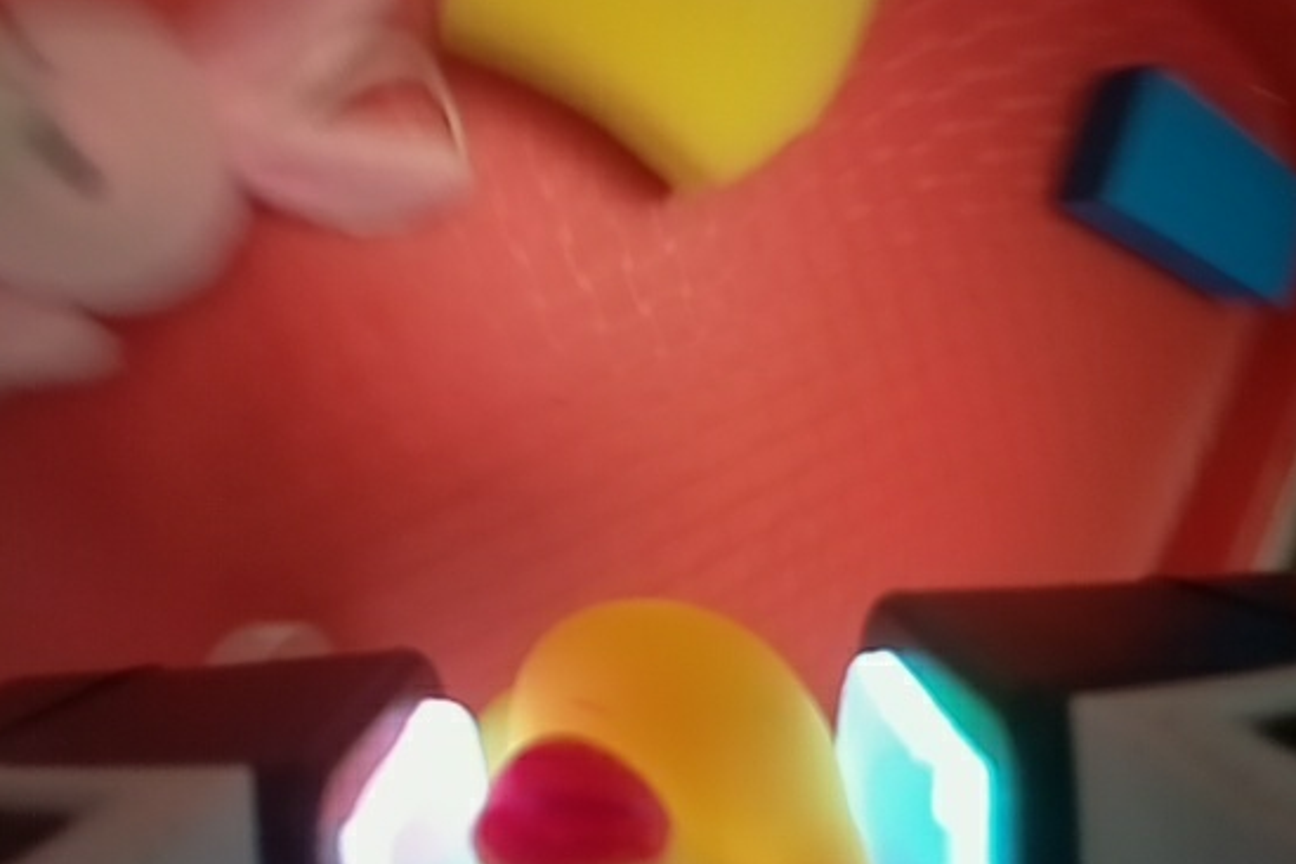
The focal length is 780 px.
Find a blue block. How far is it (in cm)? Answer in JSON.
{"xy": [1172, 180], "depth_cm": 14.7}
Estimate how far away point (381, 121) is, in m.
0.110
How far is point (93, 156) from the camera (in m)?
0.081
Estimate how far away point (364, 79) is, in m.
0.107
